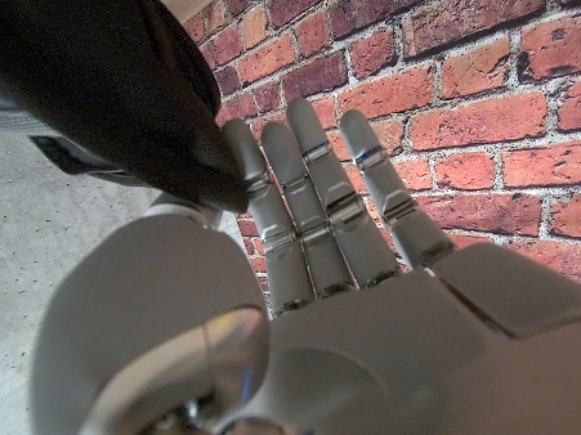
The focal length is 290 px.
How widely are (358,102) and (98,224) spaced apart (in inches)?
29.82

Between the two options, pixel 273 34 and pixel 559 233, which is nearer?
pixel 559 233

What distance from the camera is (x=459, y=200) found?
485mm

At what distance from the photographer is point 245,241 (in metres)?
1.06

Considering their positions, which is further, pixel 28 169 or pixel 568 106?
pixel 28 169

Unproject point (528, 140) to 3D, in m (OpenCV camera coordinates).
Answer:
(0.336, -0.099, 0.395)

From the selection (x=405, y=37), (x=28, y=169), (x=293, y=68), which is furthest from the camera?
(x=28, y=169)

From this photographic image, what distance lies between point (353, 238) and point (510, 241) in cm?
47.8

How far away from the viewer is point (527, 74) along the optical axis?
372 millimetres

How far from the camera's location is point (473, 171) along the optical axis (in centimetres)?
45.7

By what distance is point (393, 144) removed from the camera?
0.53 metres

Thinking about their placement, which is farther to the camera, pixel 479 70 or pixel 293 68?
pixel 293 68

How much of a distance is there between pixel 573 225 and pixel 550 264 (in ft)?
0.20

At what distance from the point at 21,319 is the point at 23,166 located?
340mm

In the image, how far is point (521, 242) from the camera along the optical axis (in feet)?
1.44

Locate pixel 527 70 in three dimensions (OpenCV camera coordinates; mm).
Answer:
(312, -178, 371)

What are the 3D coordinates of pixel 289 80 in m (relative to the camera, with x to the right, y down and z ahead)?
(-0.002, -0.288, 0.665)

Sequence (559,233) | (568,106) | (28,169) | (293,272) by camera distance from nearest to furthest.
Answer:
(293,272)
(568,106)
(559,233)
(28,169)

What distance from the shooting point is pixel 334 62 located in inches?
22.40

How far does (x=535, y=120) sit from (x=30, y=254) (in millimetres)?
1048

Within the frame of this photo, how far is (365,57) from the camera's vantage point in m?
0.52

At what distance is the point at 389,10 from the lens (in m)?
0.47

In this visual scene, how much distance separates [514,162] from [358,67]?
300 millimetres
